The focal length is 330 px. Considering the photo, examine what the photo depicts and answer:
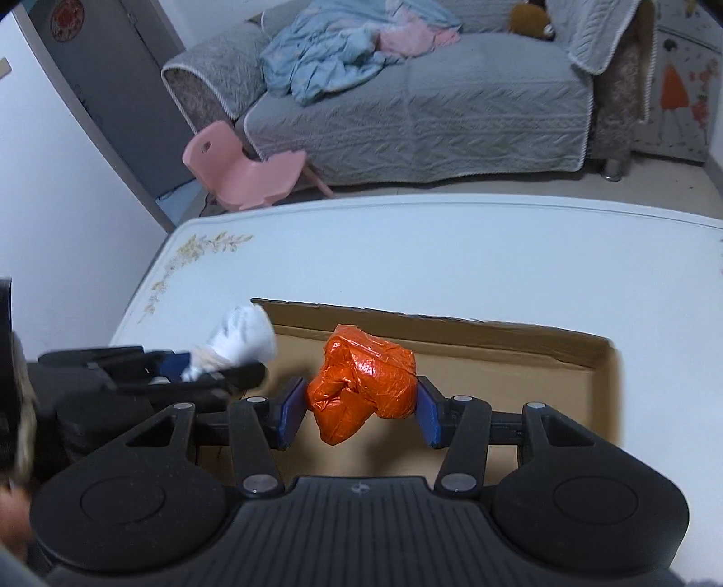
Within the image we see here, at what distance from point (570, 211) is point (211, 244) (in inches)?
17.19

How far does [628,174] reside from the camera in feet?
2.544

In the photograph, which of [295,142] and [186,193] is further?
[186,193]

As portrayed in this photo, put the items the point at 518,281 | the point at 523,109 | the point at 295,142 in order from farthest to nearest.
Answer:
the point at 295,142 → the point at 523,109 → the point at 518,281

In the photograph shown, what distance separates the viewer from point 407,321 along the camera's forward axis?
0.226 meters

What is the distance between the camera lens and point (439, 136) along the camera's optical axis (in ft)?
2.753

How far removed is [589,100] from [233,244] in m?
0.897

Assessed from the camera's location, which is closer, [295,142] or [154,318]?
[154,318]

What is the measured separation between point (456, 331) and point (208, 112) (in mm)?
1134

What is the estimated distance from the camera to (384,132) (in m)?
0.870

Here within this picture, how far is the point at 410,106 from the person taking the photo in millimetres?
785

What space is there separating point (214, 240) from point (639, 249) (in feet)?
1.632

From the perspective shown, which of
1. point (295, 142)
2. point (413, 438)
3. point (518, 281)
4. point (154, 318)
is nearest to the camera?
point (413, 438)

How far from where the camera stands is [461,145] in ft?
2.768

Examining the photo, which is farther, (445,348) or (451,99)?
(451,99)

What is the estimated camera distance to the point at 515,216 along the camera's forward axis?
0.291 m

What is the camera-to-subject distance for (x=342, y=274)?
12.41 inches

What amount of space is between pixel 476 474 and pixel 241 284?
13.36 inches

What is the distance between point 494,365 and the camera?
218 mm

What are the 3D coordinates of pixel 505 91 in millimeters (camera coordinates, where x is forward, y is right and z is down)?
(673, 369, -564)

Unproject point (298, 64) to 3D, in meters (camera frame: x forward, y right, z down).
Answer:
(0.839, -0.193, -0.777)

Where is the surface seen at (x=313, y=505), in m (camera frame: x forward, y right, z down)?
(0.052, -0.008, 0.033)

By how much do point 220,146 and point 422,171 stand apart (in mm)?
631
